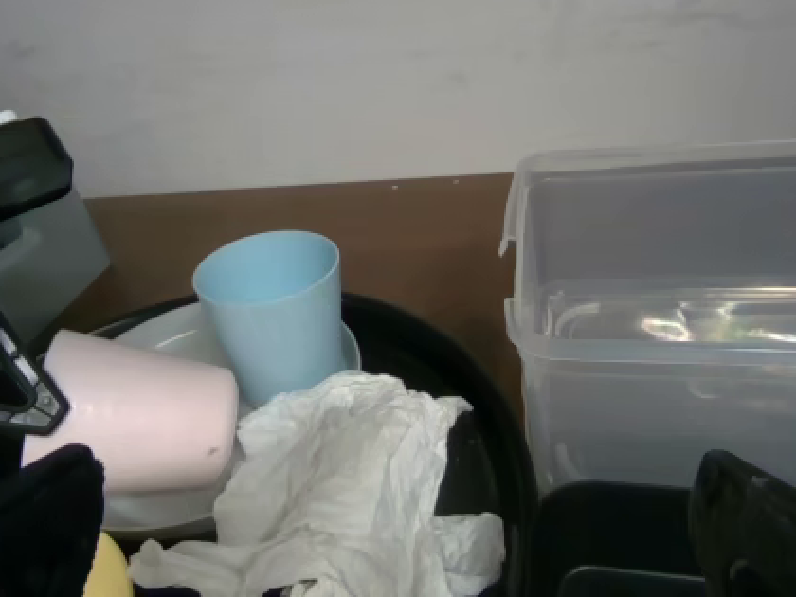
### I want to know the distance between the gripper fingertips and the napkin at <342, 472>. Measure in meters. Tell me briefly.
Close to 0.152 m.

